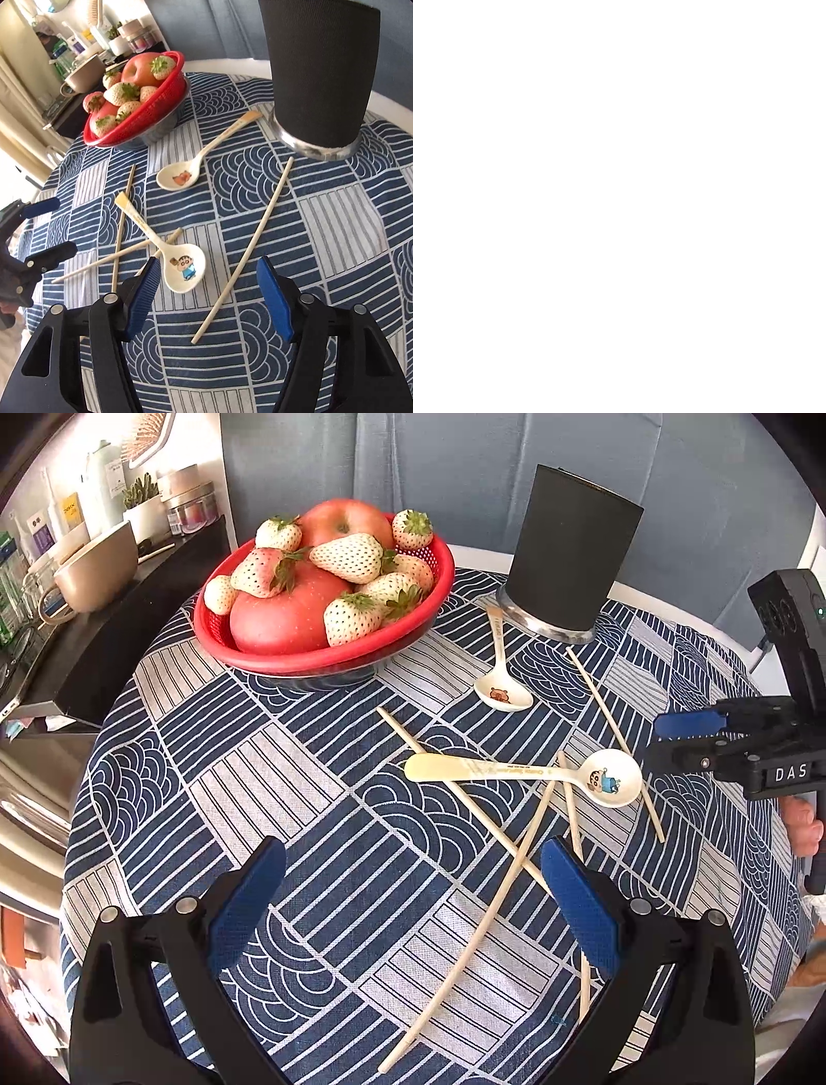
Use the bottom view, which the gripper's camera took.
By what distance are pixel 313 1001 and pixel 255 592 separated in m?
0.209

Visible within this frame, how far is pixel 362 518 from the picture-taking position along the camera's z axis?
175mm

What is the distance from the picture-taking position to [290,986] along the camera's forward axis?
0.369 feet

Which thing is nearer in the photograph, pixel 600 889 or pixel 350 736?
pixel 600 889

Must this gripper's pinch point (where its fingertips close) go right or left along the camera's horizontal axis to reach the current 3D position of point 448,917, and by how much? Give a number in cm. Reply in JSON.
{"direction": "right", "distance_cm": 1.9}

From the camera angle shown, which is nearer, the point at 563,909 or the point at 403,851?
the point at 563,909

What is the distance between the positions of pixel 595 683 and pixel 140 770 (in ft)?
1.231

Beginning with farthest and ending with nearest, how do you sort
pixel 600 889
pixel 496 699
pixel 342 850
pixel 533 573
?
pixel 533 573
pixel 496 699
pixel 342 850
pixel 600 889

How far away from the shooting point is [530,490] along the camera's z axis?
0.966ft

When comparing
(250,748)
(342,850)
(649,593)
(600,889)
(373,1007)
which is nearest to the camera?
(600,889)

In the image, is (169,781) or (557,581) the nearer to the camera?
(169,781)

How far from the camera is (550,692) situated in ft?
0.765

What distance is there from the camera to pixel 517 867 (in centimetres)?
15.2

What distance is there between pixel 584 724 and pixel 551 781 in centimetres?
7.0

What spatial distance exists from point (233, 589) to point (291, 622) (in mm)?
59

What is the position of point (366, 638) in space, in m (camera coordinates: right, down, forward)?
(-0.022, -0.055, 0.150)

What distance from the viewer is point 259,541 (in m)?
0.153

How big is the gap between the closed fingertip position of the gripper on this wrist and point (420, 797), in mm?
46

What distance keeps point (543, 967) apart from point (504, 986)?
0.023m

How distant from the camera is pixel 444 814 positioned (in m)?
0.172

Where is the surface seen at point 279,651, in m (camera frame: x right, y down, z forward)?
(-0.071, -0.052, 0.156)

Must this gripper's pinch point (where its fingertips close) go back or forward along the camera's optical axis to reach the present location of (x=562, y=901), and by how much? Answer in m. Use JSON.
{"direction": "back", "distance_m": 0.043}

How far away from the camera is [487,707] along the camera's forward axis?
0.712 ft

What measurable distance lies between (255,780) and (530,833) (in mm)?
160

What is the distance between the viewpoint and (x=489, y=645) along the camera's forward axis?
260 millimetres

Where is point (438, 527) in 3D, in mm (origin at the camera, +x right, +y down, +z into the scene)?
(36, -302, 356)

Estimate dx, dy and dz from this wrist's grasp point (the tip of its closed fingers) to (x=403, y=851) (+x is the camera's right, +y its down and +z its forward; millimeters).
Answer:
(-4, 18, 27)
